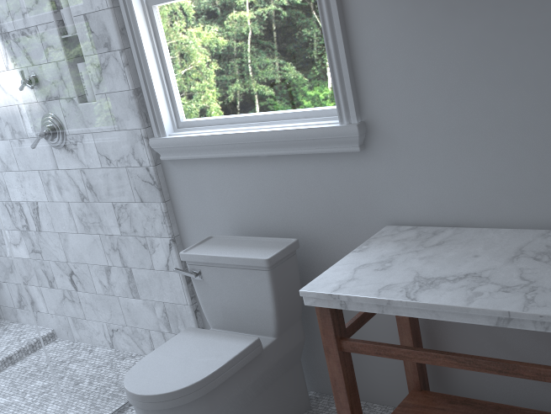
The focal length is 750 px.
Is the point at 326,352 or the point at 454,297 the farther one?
the point at 326,352

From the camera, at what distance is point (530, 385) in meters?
2.46

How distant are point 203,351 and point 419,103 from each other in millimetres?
1128

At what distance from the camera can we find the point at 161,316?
5666 mm

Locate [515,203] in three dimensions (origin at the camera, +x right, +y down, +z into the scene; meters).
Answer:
(0.73, -0.01, 2.27)

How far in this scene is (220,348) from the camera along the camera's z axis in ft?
8.57

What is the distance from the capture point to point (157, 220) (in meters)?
5.72

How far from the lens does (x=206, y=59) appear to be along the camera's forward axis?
1478cm

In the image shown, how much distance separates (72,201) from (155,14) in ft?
9.46

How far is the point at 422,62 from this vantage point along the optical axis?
230 centimetres

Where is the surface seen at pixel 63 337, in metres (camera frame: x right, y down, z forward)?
(-1.59, 0.97, 5.58)

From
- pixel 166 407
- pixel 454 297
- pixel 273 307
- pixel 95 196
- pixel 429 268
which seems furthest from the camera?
pixel 95 196

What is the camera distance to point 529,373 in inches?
72.8

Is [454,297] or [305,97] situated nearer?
[454,297]

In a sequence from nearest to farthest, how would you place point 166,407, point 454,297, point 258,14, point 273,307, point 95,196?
1. point 454,297
2. point 166,407
3. point 273,307
4. point 95,196
5. point 258,14

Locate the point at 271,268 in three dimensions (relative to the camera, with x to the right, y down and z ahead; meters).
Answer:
(-0.01, 0.22, 2.63)

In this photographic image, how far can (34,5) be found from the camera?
5.96 m

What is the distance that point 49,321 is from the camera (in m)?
5.57

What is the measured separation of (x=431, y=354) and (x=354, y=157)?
0.81m

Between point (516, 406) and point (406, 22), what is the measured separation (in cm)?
128

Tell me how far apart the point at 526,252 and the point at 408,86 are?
0.64 metres

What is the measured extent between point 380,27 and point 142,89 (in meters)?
1.12

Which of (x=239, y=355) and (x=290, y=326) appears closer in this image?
(x=239, y=355)
